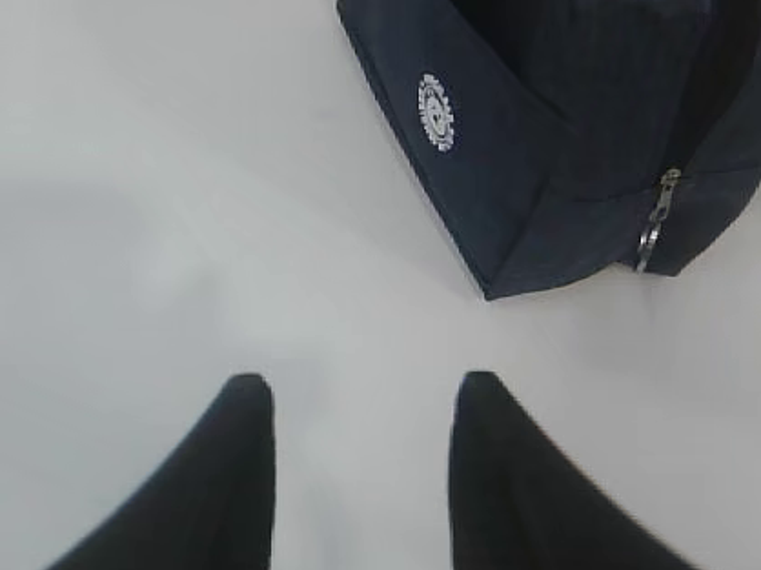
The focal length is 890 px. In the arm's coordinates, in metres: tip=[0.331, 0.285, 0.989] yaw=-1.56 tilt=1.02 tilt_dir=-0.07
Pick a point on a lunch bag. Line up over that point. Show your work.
Lunch bag: pixel (563, 30)
Spot straight below the gripper: below the image
Gap right in the image ≈ 0.068 m
Gap up in the image ≈ 0.157 m
Image right, in the arm's axes = (cos(yaw), sin(yaw)) = (cos(-1.56), sin(-1.56)) = (0.011, -1.000)
Image up, in the arm's axes = (-sin(yaw), cos(yaw)) = (1.000, 0.011)
Move = gap right × image right + gap up × image up = 0.068 × (0.011, -1.000) + 0.157 × (1.000, 0.011) = (0.158, -0.066) m
Target = tip + move = (0.331, 0.285) + (0.158, -0.066) = (0.489, 0.219) m
Length of the move = √(0.158² + (-0.066)²) = 0.171 m
Lined up to begin with (within 0.02 m)? 0.171 ≥ 0.02, so no
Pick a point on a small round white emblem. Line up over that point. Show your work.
Small round white emblem: pixel (436, 111)
Spot straight below the gripper: below the image
Gap right in the image ≈ 0.051 m
Gap up in the image ≈ 0.205 m
Image right, in the arm's axes = (cos(yaw), sin(yaw)) = (cos(-1.56), sin(-1.56)) = (0.011, -1.000)
Image up, in the arm's axes = (-sin(yaw), cos(yaw)) = (1.000, 0.011)
Move = gap right × image right + gap up × image up = 0.051 × (0.011, -1.000) + 0.205 × (1.000, 0.011) = (0.206, -0.049) m
Target = tip + move = (0.331, 0.285) + (0.206, -0.049) = (0.537, 0.236) m
Length of the move = √(0.206² + (-0.049)²) = 0.212 m
Lined up to begin with (within 0.02 m)? 0.212 ≥ 0.02, so no
